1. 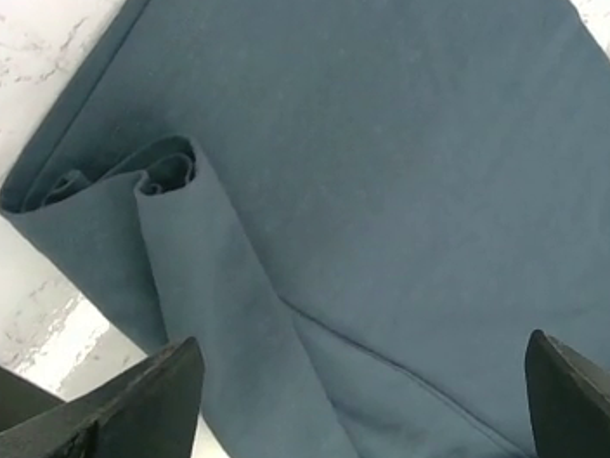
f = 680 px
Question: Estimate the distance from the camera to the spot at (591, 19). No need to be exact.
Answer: The camera is 0.40 m from the spot at (591, 19).

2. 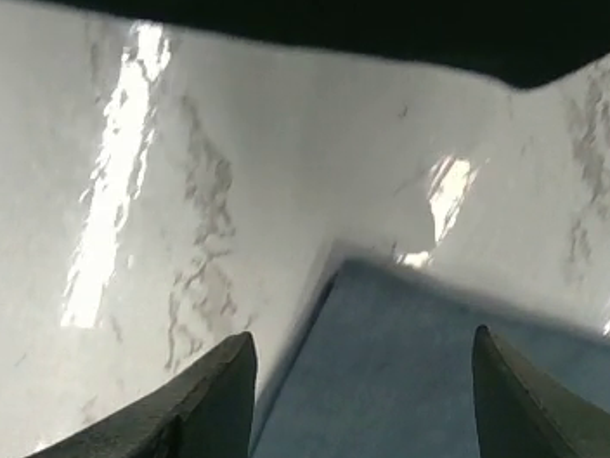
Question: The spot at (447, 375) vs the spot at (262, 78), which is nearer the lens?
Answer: The spot at (262, 78).

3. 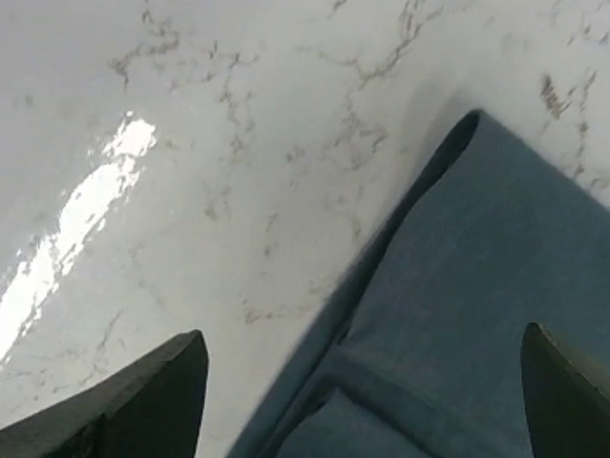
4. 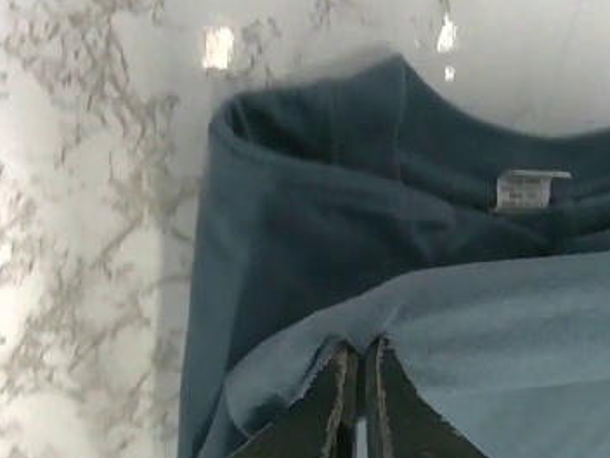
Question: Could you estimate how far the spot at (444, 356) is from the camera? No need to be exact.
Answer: Somewhere near 0.18 m.

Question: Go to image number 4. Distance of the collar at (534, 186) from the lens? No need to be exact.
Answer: Somewhere near 0.27 m.

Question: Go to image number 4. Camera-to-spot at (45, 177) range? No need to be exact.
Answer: Estimated at 0.21 m.

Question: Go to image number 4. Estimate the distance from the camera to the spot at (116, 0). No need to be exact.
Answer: Roughly 0.19 m from the viewpoint.

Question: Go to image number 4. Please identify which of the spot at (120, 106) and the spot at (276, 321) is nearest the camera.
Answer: the spot at (120, 106)

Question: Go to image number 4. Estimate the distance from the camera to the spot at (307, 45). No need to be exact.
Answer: 0.22 m or so.

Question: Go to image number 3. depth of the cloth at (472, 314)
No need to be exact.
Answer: 0.25 m or so.

